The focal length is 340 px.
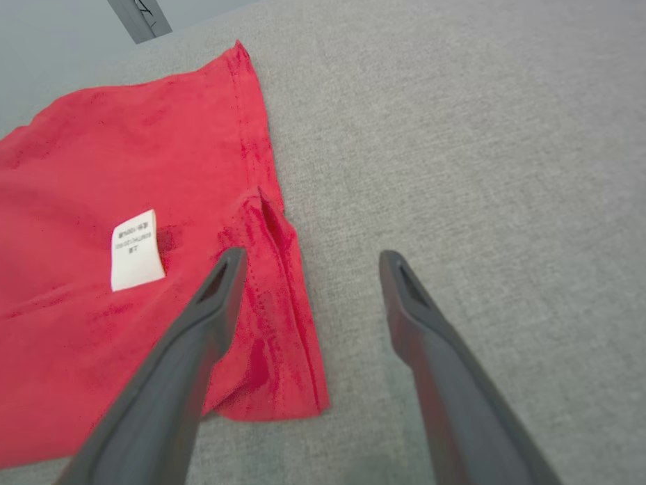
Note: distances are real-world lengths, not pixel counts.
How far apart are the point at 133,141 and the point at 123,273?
0.334 feet

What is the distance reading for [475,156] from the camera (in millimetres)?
161

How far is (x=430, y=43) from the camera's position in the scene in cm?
21.6

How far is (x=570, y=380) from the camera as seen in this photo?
110 millimetres

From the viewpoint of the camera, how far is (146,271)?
150 millimetres

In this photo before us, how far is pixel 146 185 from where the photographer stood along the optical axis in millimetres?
187

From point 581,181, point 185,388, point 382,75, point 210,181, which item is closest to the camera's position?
point 185,388

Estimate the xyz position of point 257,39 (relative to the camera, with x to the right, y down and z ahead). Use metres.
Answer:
(-0.052, -0.162, 0.267)

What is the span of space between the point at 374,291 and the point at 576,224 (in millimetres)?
85

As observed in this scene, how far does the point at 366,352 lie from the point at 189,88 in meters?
0.206

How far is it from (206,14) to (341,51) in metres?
0.496

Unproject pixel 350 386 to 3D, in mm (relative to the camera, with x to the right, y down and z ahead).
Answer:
(10, 52, 124)

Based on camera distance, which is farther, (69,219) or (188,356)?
(69,219)

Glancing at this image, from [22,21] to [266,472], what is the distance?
0.763 meters

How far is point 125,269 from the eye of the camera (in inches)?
5.90

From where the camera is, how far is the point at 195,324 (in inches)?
3.05

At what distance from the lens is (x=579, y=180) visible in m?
0.146

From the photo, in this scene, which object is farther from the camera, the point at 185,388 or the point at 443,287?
the point at 443,287

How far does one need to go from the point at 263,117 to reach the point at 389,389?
15.8 centimetres

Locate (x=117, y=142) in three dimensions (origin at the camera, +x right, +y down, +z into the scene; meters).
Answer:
(-0.131, -0.063, 0.212)

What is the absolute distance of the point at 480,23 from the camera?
0.219m

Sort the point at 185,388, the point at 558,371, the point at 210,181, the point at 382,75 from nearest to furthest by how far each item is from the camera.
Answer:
the point at 185,388, the point at 558,371, the point at 210,181, the point at 382,75

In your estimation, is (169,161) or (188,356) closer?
(188,356)
